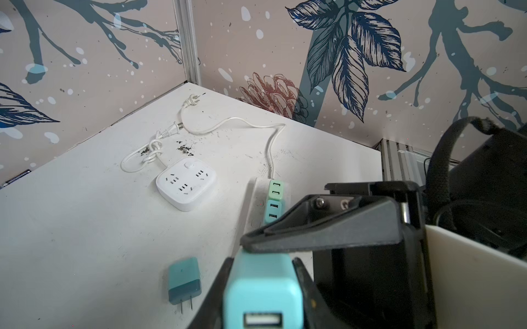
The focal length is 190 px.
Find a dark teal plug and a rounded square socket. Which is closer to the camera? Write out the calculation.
Dark teal plug: at (184, 280), depth ≈ 26.6 cm
Rounded square socket: at (187, 188), depth ≈ 36.1 cm
Compare the depths: 26.6 < 36.1
Closer to the camera: dark teal plug
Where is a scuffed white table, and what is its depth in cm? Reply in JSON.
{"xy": [85, 227], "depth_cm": 31.9}
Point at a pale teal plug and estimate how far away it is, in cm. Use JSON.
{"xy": [261, 293], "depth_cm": 6.3}
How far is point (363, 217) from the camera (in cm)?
9.2
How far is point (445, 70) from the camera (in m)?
0.440
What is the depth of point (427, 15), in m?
0.393
